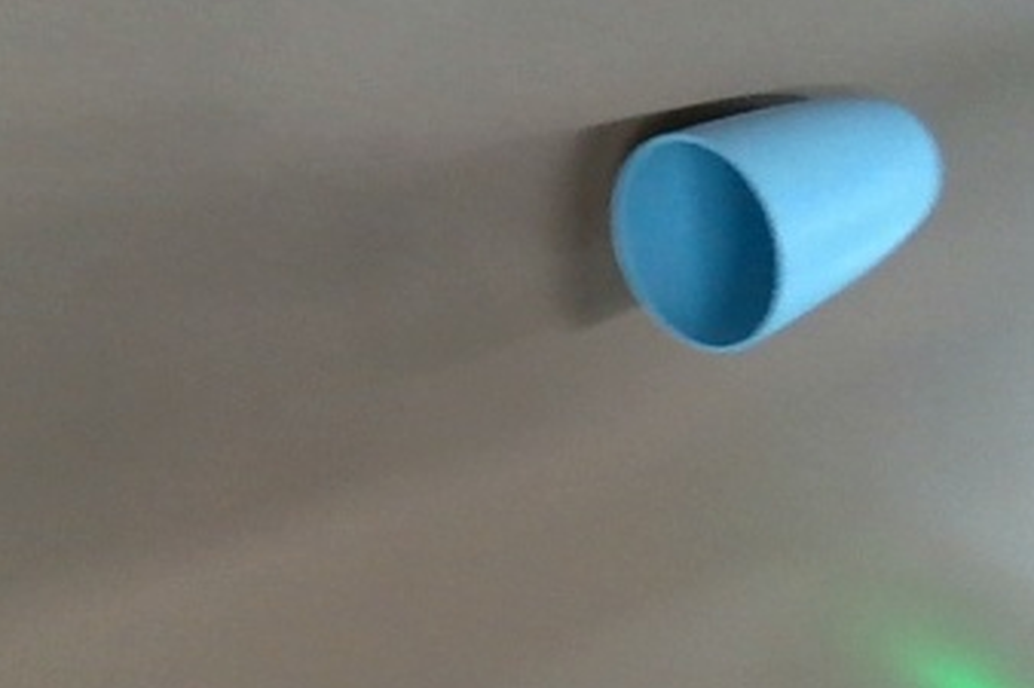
<question>width of the light blue cup? [mm] Number only.</question>
<answer>72</answer>
<question>Along whichever side is longest, how long is the light blue cup? [mm] Number only.</question>
<answer>125</answer>
